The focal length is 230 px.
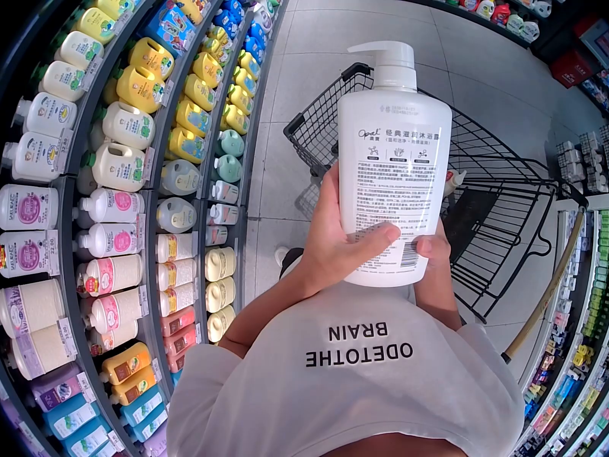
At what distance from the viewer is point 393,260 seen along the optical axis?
214mm

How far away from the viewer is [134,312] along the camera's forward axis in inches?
21.99

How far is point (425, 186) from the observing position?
17.5 centimetres

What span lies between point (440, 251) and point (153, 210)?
0.749m

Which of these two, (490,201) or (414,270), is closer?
(414,270)

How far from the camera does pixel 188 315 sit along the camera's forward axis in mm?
895

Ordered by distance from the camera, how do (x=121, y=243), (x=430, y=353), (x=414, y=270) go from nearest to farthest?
(x=430, y=353), (x=414, y=270), (x=121, y=243)

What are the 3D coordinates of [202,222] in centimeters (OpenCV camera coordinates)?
(-44.0, -3.1, 94.1)

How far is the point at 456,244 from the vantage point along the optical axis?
577 millimetres

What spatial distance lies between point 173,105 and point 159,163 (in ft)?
0.709

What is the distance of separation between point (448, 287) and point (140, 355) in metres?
0.917

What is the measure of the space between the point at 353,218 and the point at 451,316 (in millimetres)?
243

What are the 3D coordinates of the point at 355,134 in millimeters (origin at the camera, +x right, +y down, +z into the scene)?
(38, -73, 168)

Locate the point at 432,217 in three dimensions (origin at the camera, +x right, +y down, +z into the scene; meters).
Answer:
(0.117, -0.011, 0.192)

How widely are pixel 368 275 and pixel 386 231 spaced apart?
61 mm

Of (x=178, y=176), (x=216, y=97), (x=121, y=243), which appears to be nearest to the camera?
(x=121, y=243)

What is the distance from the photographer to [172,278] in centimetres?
78.8

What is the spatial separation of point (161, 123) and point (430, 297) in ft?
2.812

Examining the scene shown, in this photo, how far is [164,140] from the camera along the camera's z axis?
63.0 centimetres

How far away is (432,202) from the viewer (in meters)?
0.184

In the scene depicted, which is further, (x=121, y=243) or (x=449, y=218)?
(x=449, y=218)

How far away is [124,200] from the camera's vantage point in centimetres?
52.7

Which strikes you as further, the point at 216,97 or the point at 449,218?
the point at 216,97
